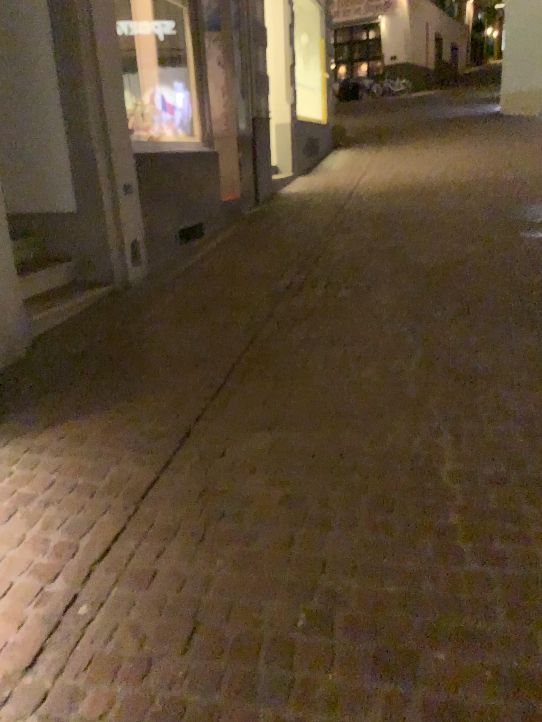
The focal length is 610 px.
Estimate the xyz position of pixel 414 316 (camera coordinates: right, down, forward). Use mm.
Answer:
(906, -232, 3777)

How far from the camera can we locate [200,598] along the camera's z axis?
1.78 meters

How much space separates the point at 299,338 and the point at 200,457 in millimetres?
1286

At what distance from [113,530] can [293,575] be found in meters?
0.68

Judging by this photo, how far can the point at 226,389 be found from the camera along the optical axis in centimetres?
303

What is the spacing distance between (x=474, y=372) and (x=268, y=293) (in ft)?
6.02

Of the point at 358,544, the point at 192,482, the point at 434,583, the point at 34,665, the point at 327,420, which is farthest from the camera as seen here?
the point at 327,420

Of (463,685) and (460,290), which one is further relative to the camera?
(460,290)

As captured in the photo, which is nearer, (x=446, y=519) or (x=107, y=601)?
(x=107, y=601)

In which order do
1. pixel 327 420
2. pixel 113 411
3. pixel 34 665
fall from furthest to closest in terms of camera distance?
pixel 113 411 → pixel 327 420 → pixel 34 665

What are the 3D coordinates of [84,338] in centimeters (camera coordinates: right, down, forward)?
(-113, -9, 370)

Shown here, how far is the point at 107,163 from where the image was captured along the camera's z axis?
4.30m

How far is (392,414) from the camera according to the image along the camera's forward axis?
266cm

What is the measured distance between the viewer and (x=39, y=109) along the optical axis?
4.22 m

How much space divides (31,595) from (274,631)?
0.77m

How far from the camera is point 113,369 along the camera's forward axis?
3291mm

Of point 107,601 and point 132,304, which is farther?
point 132,304

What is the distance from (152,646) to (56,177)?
3.60 m

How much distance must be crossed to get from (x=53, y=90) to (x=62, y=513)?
3.21 m

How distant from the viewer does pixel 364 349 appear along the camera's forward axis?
3348 mm

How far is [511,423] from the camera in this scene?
253cm

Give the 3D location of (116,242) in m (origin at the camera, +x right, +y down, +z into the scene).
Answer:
(-1.13, -0.81, 4.43)

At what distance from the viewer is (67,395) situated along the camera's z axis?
303 centimetres
